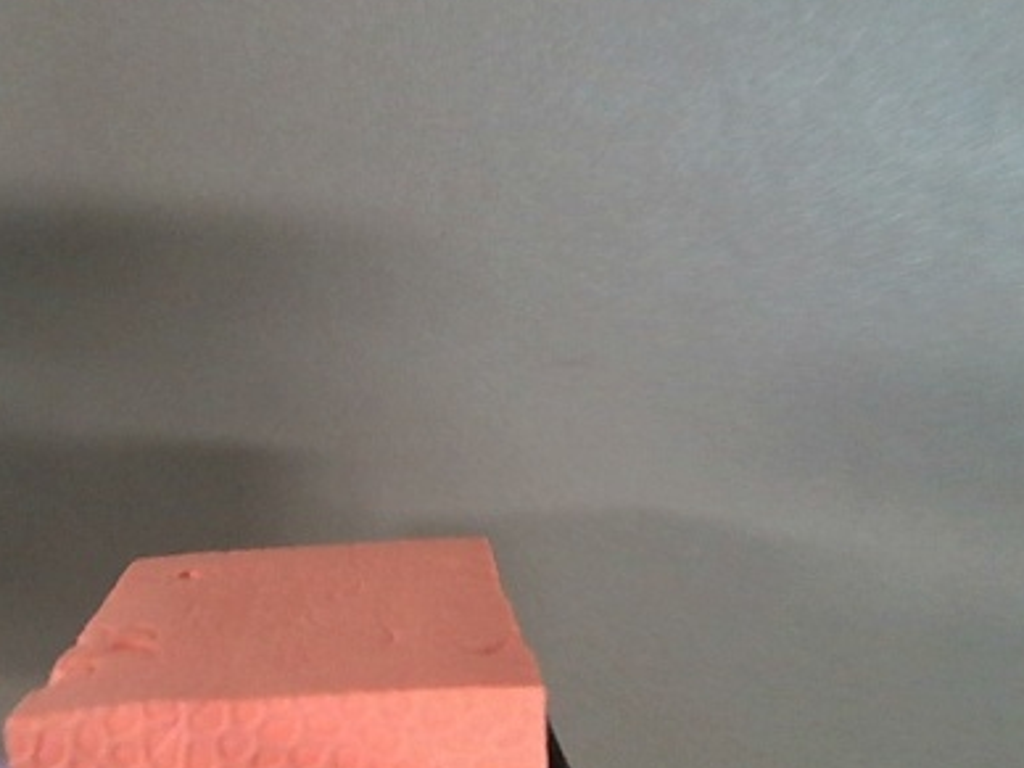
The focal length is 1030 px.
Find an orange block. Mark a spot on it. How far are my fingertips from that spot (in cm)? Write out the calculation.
Where the fingertips would meet: at (311, 716), depth ≈ 16.4 cm
Orange block: at (281, 761), depth ≈ 10.8 cm
Ahead = object depth − fingertip depth = 10.8 − 16.4 = -5.6 cm
Right of the fingertips ≈ 0.0 cm
Down from the fingertips ≈ -1.5 cm
Straight-line distance = √(ahead² + right² + down²) = √((-5.6)² + 0.0² + (-1.5)²) = 5.8 cm
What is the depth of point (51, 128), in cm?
24.5
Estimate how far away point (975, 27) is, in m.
0.220
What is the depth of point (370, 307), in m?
0.244
